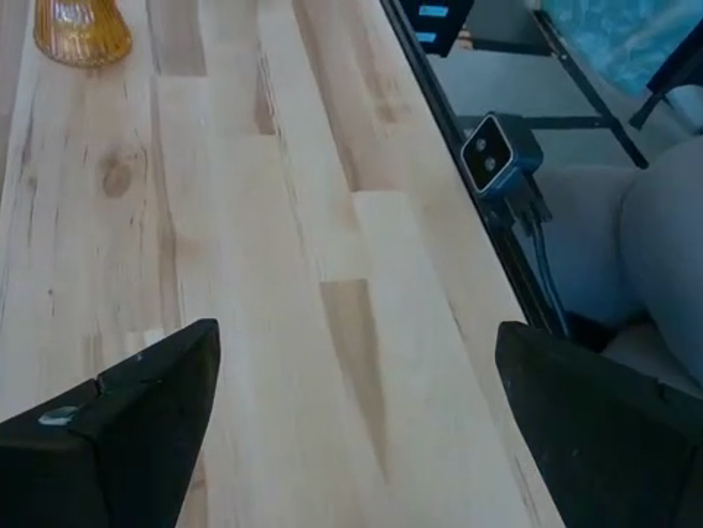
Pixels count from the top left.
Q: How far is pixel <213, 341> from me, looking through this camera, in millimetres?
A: roughly 102 millimetres
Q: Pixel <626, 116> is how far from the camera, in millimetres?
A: roughly 2030 millimetres
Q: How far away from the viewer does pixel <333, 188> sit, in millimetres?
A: roughly 340 millimetres
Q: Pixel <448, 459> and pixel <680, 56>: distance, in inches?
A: roughly 85.2 inches
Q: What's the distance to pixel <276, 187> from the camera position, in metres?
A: roughly 0.328 metres
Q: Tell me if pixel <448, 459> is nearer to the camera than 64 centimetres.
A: yes
